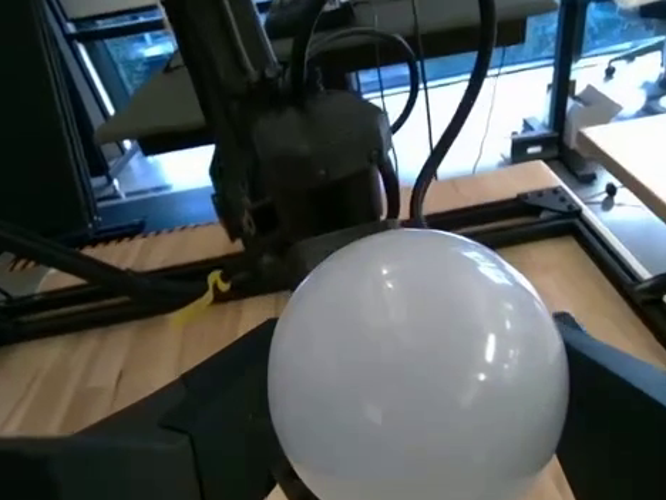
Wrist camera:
Query: Is the white globe within a radius of 60 mm around the gripper fingertips? Reply YES or NO.
Result: YES
